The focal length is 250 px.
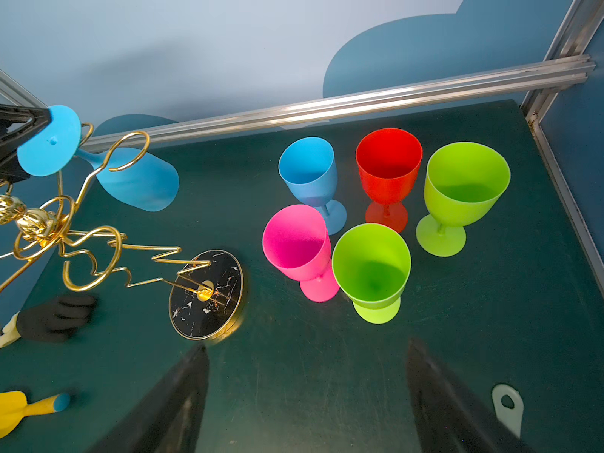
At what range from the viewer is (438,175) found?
0.336 metres

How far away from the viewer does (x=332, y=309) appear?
17.07 inches

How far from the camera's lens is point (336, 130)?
600mm

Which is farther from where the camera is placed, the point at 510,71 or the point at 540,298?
the point at 510,71

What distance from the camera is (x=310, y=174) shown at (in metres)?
0.424

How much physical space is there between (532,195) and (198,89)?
69.9 cm

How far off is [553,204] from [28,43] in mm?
1074

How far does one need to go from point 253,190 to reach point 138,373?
395 mm

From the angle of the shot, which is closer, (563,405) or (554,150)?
(563,405)

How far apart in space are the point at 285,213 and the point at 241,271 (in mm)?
198

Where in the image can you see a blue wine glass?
(140, 180)

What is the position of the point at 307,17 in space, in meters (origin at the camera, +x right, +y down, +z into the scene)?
(0.009, -0.350, 0.431)

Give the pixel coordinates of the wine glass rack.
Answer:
(54, 231)

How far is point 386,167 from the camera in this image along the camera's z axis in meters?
0.392

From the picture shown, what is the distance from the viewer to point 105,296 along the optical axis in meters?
0.583

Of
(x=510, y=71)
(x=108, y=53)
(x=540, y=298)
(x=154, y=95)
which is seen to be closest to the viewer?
(x=540, y=298)

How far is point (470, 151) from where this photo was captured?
1.022 ft

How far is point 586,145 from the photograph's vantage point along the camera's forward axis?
40.4cm

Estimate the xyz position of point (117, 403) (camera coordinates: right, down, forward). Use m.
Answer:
(-0.325, 0.290, 0.469)
